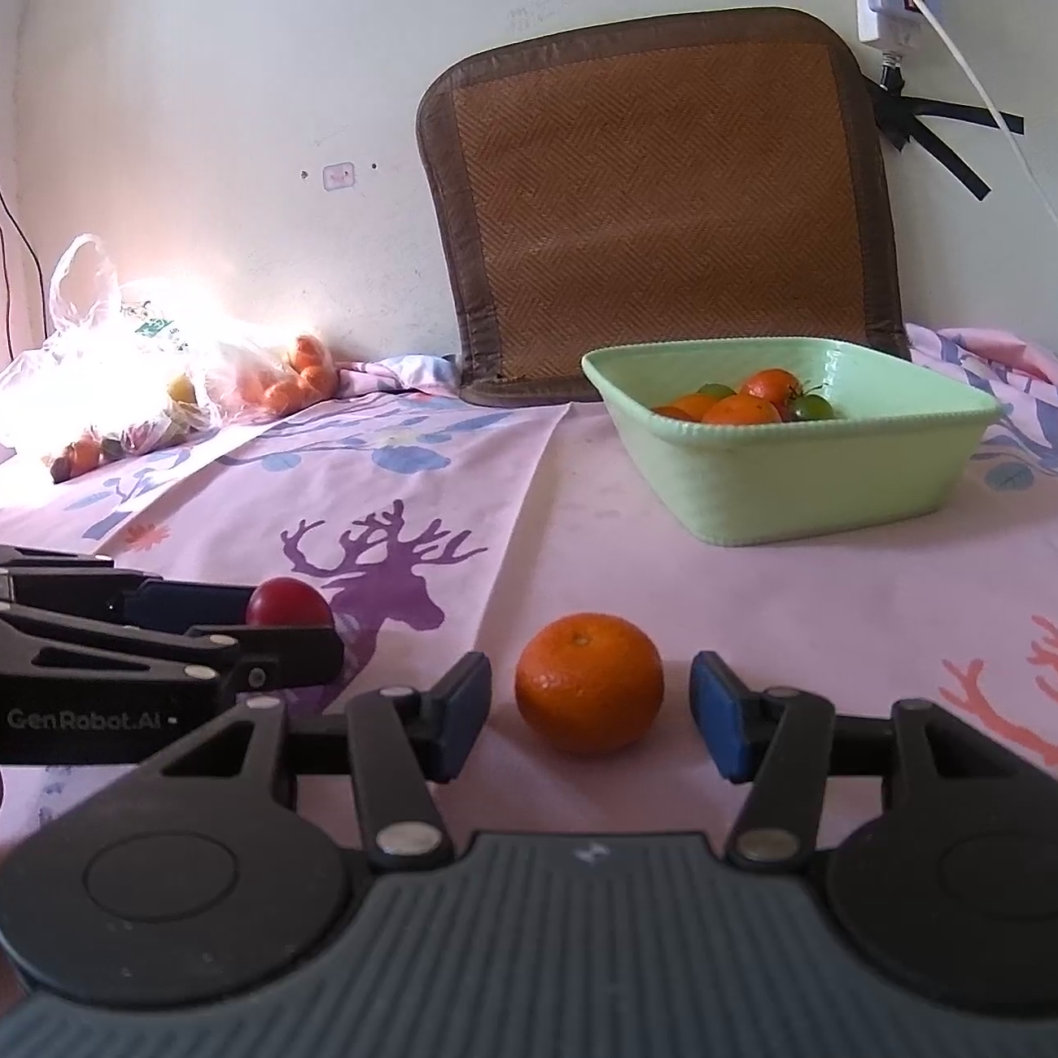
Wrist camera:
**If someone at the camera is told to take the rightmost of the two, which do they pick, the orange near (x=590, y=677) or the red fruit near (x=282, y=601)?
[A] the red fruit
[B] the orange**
[B]

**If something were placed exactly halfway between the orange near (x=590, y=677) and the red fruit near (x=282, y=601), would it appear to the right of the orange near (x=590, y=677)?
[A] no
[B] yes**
[A]

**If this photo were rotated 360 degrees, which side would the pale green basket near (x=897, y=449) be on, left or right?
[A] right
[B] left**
[A]

